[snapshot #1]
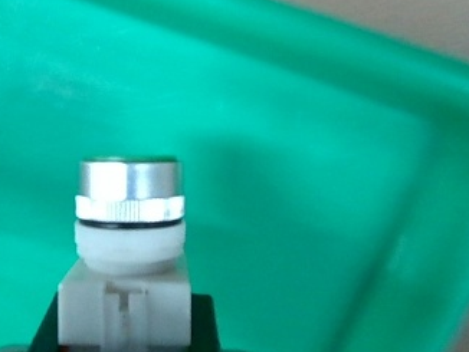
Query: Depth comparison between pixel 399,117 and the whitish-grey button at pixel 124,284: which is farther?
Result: pixel 399,117
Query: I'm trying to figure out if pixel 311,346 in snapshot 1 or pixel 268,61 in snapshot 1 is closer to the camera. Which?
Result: pixel 268,61 in snapshot 1
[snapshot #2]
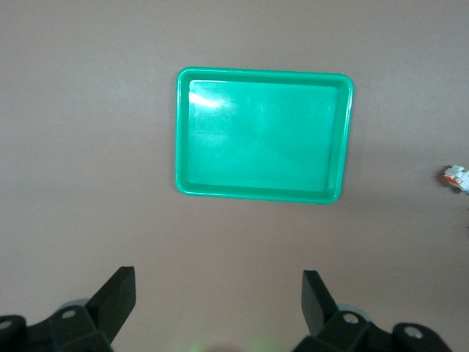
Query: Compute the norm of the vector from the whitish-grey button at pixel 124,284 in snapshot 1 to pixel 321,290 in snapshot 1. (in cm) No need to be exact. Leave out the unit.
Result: 10
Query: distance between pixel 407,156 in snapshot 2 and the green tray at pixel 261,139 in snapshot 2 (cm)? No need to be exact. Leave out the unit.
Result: 30
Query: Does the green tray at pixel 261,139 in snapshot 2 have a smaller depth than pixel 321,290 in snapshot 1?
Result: No
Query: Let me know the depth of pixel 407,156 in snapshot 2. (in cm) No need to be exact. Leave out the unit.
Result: 58
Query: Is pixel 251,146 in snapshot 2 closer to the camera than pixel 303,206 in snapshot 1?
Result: No
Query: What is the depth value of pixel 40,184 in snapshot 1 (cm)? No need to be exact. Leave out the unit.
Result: 20
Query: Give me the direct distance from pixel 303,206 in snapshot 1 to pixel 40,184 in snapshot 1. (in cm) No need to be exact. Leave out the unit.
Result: 10
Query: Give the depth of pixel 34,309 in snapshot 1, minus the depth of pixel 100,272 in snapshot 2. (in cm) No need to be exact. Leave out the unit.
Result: -44
